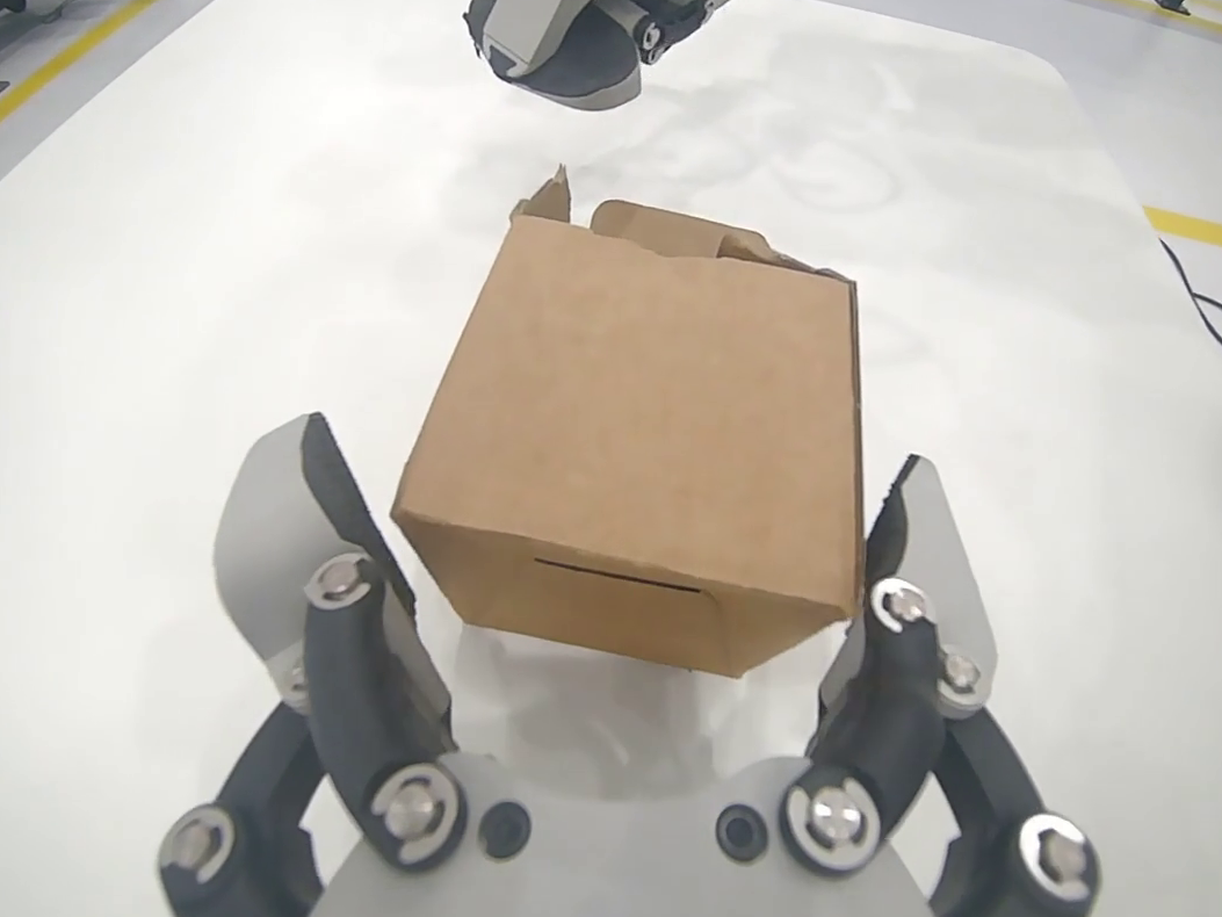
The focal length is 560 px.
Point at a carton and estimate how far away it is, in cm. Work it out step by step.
Location: (641, 424)
Opposite edges: (444, 375), (862, 508)
Size in pixels = √((862 - 444)² + (508 - 375)²) = 439 px
True size ≈ 8.0 cm
Depth = focal length · true size / size in pixels = 560 · 8.0 / 439 = 10.2 cm
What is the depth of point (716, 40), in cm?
35.2
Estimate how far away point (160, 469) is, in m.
0.172
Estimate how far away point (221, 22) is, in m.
0.322
